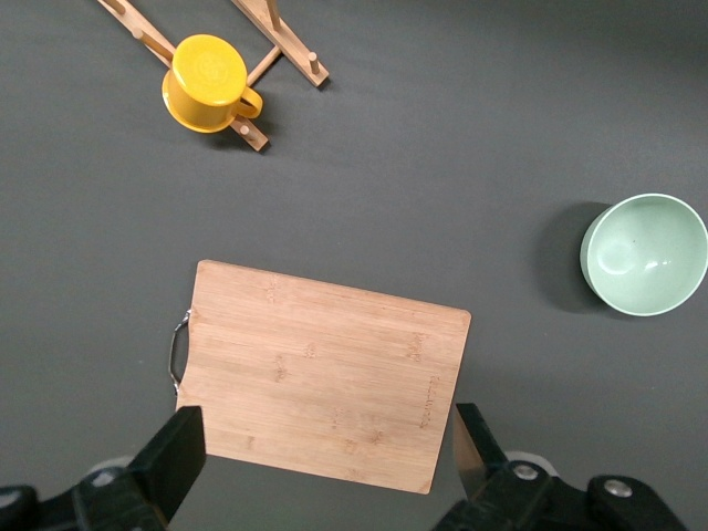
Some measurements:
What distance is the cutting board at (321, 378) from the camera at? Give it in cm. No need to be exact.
Roughly 53 centimetres.
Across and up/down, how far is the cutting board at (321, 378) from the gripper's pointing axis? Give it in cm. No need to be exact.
3 centimetres left, 10 centimetres down.
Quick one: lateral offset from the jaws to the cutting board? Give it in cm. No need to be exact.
3 centimetres left.
